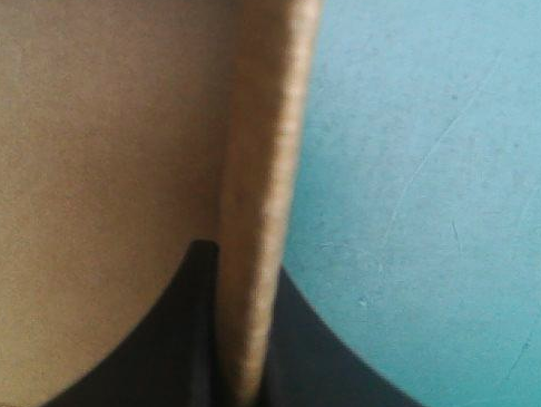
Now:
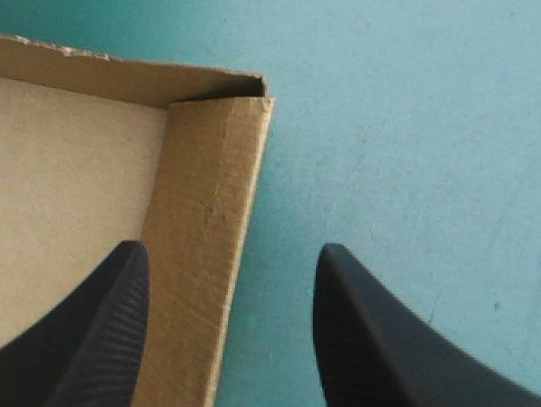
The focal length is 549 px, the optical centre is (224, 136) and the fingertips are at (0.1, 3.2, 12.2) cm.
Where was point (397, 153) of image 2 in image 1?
[503, 116]
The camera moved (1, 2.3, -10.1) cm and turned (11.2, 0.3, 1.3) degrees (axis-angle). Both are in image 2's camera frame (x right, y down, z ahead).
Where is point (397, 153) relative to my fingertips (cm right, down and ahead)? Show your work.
In image 1: (503, 116)
Lens distortion: small
Corrected for the turn = (503, 116) rotated by (-11.2, -0.3, -1.3) degrees = (503, 218)
Parallax in x = 503 - 397 = 106 px
Pixels from centre = 503 - 224 = 279 px
Depth = (focal length * move right - pixels from centre * move ahead) / parallax = (549 * 1 - 279 * (-10.1)) / 106 = (549 - (-2817.9)) / 106 = 3366.9 / 106 = 31.8 cm
Right of the camera = (x - centre x) * depth / focal length = (397 - 224) * 31.8 / 549 = 10.0 cm
Down from the camera = (y - centre y) * depth / focal length = (153 - 136) * 31.8 / 549 = 1.0 cm
Offset = (right, down, depth) - fingertips = (10.0, 1.0, 31.8) - (0.1, 3.2, 12.2) = (9.9, -2.2, 19.6) cm
Between the fingers? no
